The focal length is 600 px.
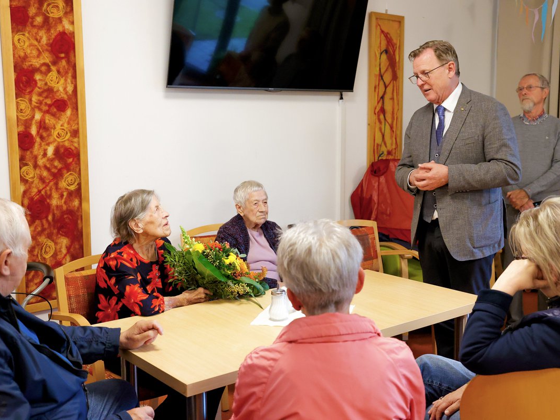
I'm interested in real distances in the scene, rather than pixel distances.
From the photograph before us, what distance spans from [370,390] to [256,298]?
1.37 meters

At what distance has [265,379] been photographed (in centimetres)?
123

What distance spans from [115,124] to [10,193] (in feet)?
2.29

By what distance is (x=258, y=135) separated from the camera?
412 cm

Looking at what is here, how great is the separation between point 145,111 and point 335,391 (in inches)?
108

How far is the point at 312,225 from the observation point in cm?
135

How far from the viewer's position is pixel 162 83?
12.0 feet

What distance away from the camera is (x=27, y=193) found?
3.17 m

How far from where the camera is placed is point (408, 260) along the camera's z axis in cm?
431

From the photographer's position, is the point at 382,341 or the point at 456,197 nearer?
the point at 382,341

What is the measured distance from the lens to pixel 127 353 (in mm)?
1951

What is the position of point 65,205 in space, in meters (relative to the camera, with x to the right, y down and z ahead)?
(-1.18, -0.03, 3.32)

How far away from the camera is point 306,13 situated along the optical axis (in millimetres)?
4118

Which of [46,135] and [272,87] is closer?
[46,135]

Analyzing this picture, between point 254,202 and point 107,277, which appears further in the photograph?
point 254,202

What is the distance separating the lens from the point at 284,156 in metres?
4.28

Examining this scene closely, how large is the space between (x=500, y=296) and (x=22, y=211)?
128cm

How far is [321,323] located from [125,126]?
2.59 m

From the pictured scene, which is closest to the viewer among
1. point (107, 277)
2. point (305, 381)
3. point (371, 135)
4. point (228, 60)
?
point (305, 381)

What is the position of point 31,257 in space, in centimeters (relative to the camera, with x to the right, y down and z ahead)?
(-133, 25, 323)

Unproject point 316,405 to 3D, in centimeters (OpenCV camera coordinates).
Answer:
(7, 39, 118)

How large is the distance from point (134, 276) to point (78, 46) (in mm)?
1471

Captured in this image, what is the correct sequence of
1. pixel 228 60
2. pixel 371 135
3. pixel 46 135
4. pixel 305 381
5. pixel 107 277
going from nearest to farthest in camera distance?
pixel 305 381
pixel 107 277
pixel 46 135
pixel 228 60
pixel 371 135
